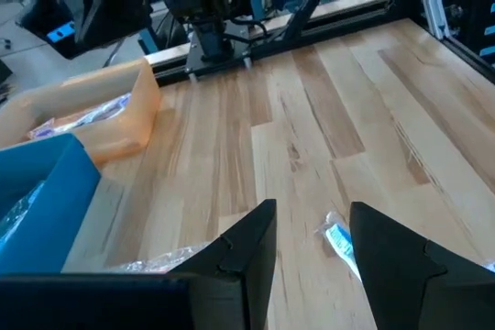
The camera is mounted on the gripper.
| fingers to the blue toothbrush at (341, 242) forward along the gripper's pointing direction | 11.9 cm |
